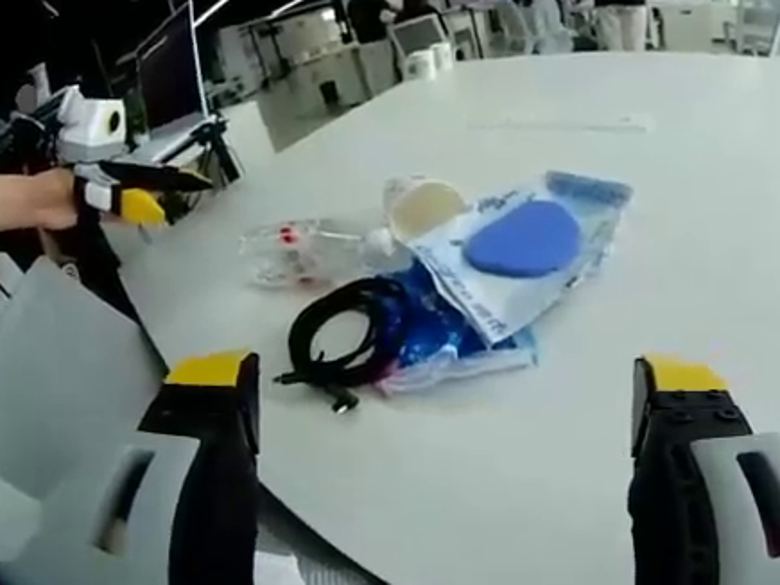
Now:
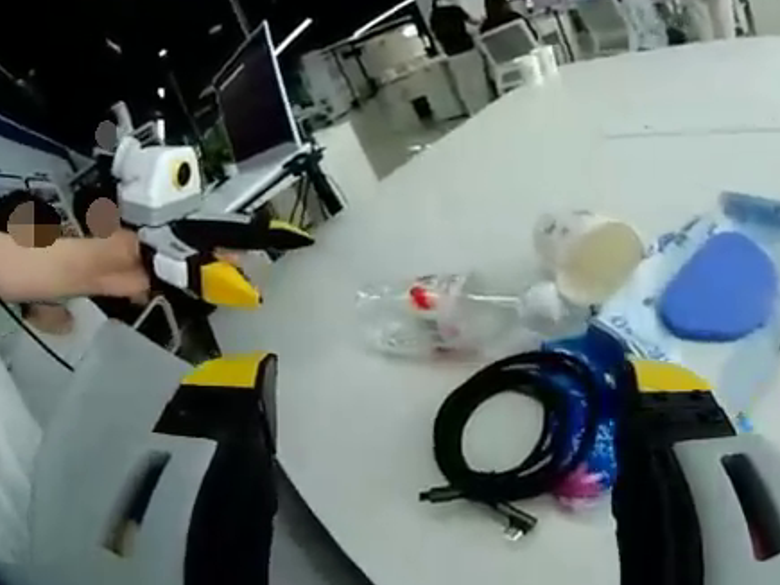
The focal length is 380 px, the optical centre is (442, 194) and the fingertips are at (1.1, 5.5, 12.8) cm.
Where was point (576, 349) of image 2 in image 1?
[401, 278]
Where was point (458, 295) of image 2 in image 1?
[314, 232]
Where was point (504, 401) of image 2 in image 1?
[345, 316]
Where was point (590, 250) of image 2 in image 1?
[414, 203]
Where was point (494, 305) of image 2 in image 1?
[341, 242]
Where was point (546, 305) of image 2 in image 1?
[381, 244]
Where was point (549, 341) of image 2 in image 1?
[383, 273]
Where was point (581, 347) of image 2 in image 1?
[406, 277]
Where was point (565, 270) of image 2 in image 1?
[394, 217]
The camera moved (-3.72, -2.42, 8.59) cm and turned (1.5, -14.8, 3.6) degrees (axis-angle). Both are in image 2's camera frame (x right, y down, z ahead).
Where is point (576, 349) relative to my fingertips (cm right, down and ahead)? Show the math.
In image 1: (401, 278)
Lens distortion: too large to triangulate
Estimated depth ≈ 22.9 cm
Right of the camera ≈ 9.0 cm
Down from the camera ≈ 10.4 cm
Offset = (right, down, depth) - fingertips = (9.0, 10.4, 22.9) - (1.1, 5.5, 12.8) = (7.9, 4.9, 10.1) cm
Between the fingers? no
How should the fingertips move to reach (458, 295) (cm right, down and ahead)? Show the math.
In image 1: (314, 232)
Lens distortion: small
Without the rotation = (314, 232) rotated by (-1.5, 14.8, -3.6) degrees = (419, 245)
Parallax in y = 245 - 295 = -50 px
Pixels from centre = 245 - 194 = 51 px
Depth = (focal length * move down - pixels from centre * move ahead) / parallax = (380 * (-2.42) - 51 * 8.59) / (-50) = (-919.6 - 438.09) / (-50) = -1357.69 / (-50) = 27.2 cm
Right of the camera ≈ 1.1 cm
Down from the camera ≈ 7.4 cm
Offset = (right, down, depth) - fingertips = (1.1, 7.4, 27.2) - (1.1, 5.5, 12.8) = (0.0, 1.9, 14.4) cm
Between the fingers? no
